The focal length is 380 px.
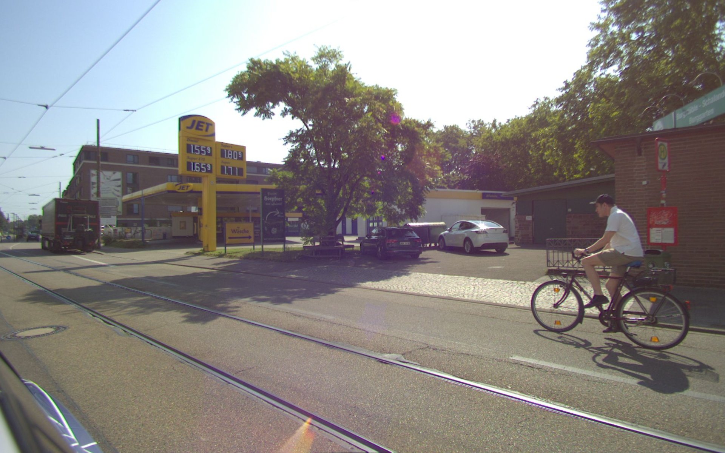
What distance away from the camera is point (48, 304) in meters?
7.98

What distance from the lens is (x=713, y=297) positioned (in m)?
4.21

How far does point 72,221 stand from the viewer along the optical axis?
26841mm

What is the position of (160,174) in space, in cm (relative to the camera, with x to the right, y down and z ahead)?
(-4081, -1035, 7836)

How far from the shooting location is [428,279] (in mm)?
10692

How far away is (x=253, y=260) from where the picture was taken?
17711 mm

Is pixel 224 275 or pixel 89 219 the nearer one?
pixel 224 275

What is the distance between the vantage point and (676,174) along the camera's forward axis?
27.6 ft

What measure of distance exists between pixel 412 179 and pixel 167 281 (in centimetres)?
1013

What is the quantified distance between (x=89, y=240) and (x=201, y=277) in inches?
788

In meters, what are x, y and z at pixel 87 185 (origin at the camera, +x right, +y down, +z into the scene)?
(-50.86, -7.24, 71.11)

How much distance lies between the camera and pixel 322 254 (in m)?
17.2

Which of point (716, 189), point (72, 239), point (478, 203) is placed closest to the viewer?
point (716, 189)

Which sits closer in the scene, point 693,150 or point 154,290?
point 693,150

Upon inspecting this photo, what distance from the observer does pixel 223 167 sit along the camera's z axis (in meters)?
23.4

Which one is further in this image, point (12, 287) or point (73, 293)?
point (12, 287)

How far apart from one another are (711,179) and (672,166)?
2.40 feet

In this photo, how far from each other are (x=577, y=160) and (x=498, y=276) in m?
20.2

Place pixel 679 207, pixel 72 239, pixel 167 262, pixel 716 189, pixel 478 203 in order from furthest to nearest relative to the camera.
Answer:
pixel 478 203 > pixel 72 239 > pixel 167 262 > pixel 716 189 > pixel 679 207

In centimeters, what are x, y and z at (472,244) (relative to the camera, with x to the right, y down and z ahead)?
(555, 91, 1801)

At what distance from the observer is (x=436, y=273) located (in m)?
12.0

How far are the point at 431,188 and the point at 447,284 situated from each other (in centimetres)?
792

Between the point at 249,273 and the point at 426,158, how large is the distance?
38.1 ft
